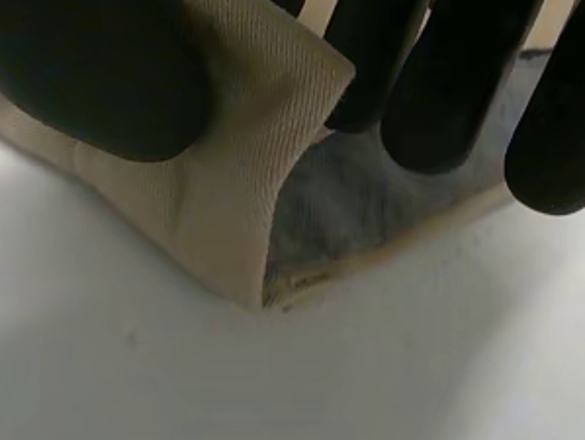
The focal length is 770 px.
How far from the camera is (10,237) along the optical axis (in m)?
0.124

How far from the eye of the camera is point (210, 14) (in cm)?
10.1

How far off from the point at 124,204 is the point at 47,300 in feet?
0.070

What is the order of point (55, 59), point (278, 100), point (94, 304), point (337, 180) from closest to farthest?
point (55, 59), point (278, 100), point (94, 304), point (337, 180)

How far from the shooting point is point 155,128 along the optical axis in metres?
0.085

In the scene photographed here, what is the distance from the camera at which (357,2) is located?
0.138 metres

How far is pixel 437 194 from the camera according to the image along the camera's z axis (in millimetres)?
172

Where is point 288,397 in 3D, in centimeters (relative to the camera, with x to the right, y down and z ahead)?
(-0.1, 2.8, 12.2)

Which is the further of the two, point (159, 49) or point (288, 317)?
point (288, 317)

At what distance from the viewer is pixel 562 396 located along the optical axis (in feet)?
0.477

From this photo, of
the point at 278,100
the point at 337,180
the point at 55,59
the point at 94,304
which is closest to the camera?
the point at 55,59

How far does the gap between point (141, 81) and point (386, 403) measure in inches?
2.87

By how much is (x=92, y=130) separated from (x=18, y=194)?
0.054 meters

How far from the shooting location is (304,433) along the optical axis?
0.390ft

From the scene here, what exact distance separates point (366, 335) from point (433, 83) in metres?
0.046

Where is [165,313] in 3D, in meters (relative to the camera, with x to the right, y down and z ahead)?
(-0.020, 0.015, 0.124)

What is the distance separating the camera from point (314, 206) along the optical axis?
153 millimetres

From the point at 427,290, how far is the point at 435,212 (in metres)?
0.024

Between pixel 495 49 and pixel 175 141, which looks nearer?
pixel 175 141

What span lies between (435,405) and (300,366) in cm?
2.5

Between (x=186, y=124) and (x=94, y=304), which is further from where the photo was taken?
(x=94, y=304)

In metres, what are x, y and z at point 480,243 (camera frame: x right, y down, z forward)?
(0.041, 0.005, 0.169)

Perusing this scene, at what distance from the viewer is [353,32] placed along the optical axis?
13.9 centimetres
